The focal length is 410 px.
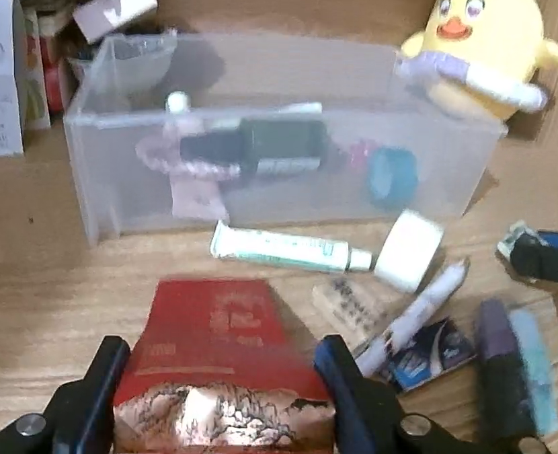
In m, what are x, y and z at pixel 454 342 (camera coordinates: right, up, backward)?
(0.087, -0.055, -0.184)

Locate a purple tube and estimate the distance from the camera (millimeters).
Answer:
[501,364], 155 millimeters

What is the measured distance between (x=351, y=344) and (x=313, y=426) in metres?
0.097

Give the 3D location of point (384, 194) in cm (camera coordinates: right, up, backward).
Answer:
(6.5, 2.0, -24.9)

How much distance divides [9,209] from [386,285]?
0.238 metres

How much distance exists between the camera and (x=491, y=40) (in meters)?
0.347

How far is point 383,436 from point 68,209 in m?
0.230

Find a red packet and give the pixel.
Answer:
(218, 344)

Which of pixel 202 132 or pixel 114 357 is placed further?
pixel 202 132

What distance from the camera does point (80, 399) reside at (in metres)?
0.077

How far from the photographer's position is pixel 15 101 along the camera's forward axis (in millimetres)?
256

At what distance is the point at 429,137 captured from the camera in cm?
22.5

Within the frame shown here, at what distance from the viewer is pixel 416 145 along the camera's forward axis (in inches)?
8.94

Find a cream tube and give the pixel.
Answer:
[284, 249]

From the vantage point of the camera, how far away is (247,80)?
0.337m

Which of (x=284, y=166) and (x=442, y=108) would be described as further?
(x=442, y=108)

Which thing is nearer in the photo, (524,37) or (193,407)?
(193,407)

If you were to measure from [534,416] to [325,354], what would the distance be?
0.115m

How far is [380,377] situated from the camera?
17.1 cm

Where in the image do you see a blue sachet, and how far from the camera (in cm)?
[425,353], 17.7 cm

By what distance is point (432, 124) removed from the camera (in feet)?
0.718
